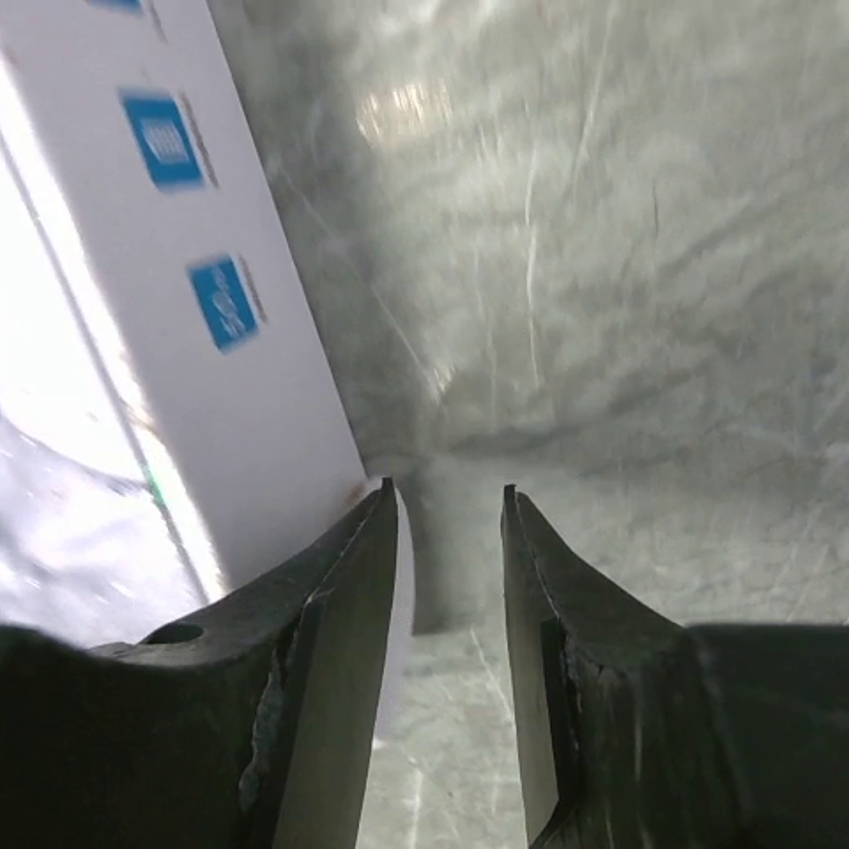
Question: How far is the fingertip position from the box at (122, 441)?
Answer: Approx. 6.6 centimetres

